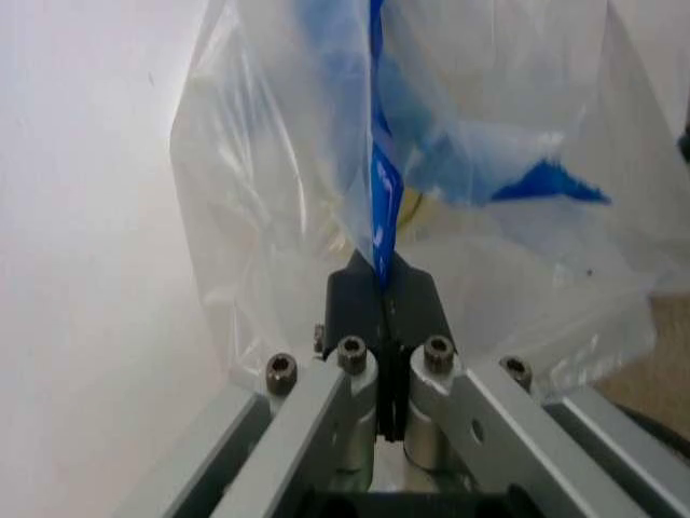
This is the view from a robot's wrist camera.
What distance is the surface at (66, 259) from the camera at? Reply in plain English.
Answer: It's roughly 310 millimetres from the lens.
the depth at the surface at (36, 383)? Reply in plain English.
Answer: 320 millimetres from the camera.
The surface at (120, 321) is how far from the camera? Reply in plain English.
Answer: Its depth is about 324 millimetres.
Quick check: how far is the surface at (108, 208) from the surface at (64, 317)? Reply in plain English.
Answer: approx 89 millimetres
Find the real distance, not the image one, between the surface at (36, 383) and the surface at (66, 259). Reply in plain English.
Answer: Looks like 94 millimetres.
For the log: distance between the surface at (121, 125) and the surface at (106, 153)? Reply in plain English.
Answer: Best guess: 23 millimetres.
Where along the depth axis is the surface at (121, 125), counting from the camera? Reply in plain English.
Answer: 292 millimetres or so.
